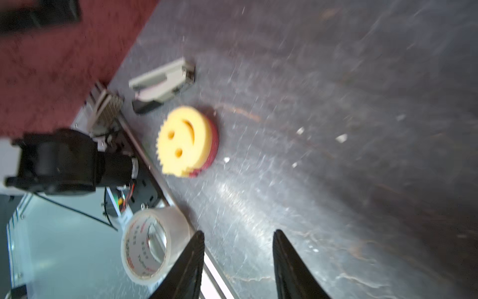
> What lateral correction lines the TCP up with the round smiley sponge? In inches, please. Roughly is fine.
Roughly 3 inches to the left.
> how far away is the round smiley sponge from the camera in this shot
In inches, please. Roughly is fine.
Estimated at 10 inches.
